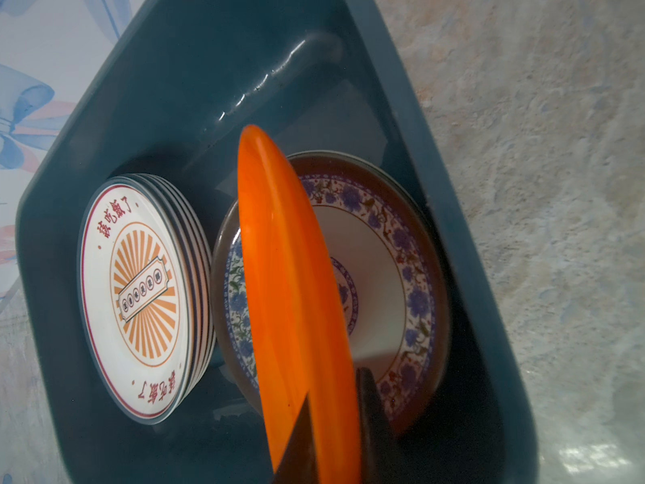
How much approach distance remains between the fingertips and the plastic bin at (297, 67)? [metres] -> 0.136 m
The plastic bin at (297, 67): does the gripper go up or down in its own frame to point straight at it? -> up
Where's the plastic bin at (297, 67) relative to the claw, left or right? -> left
